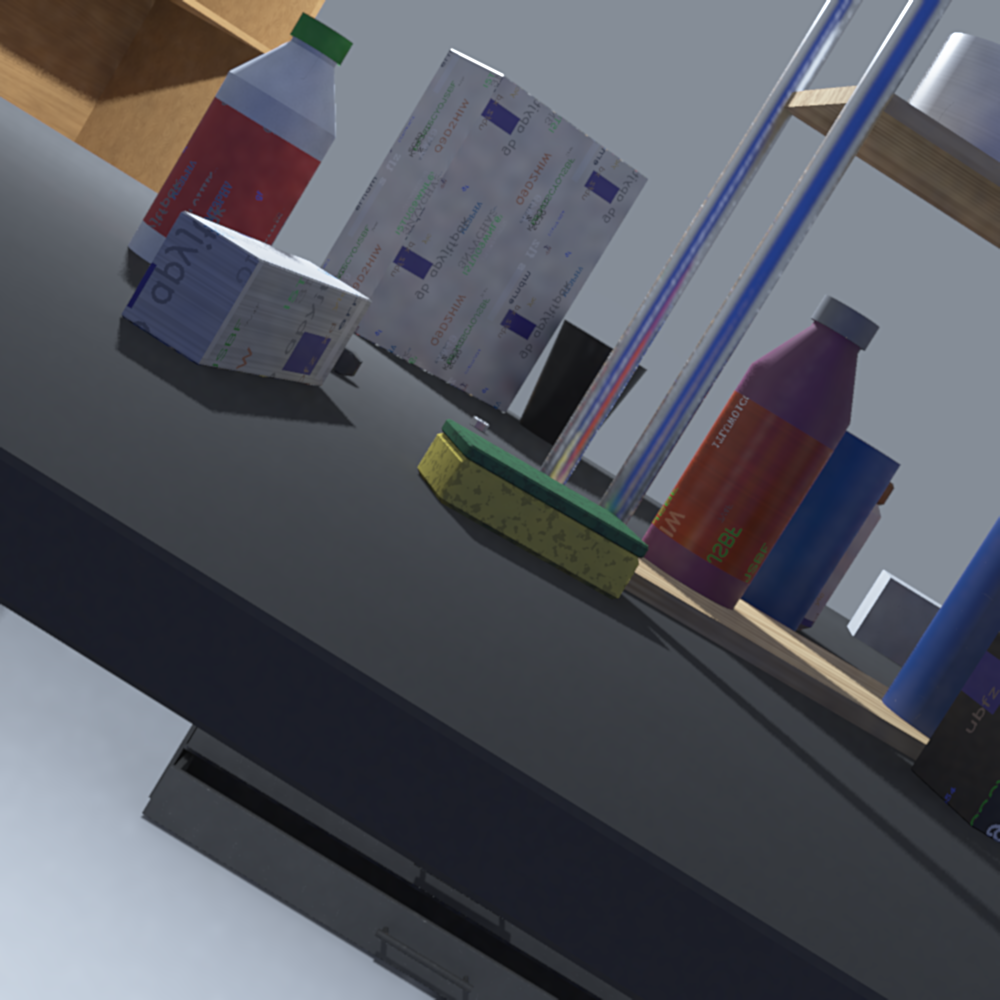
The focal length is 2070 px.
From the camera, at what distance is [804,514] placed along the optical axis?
1.080 meters

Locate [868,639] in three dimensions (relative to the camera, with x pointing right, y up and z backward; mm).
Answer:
(254, -96, -1424)

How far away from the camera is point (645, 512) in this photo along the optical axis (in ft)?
4.571

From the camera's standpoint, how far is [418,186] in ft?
4.575

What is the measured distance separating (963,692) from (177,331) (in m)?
0.358

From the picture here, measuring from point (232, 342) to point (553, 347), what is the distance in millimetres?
714

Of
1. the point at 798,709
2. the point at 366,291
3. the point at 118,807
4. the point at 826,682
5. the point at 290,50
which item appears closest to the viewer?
the point at 798,709

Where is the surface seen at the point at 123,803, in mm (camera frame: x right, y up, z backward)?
(-482, -389, -2651)

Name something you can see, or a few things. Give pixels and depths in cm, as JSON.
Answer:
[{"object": "bottle", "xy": [761, 457], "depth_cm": 95.9}]

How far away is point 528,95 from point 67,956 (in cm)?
114.6

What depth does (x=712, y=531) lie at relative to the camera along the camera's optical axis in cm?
96.3

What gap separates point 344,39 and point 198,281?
1.023ft

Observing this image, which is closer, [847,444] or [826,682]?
[826,682]

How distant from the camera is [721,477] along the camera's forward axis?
0.964 metres

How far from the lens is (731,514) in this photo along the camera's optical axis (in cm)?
96.2

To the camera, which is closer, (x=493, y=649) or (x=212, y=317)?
(x=493, y=649)

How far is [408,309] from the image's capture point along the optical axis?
4.642 feet

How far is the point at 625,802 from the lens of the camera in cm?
48.1
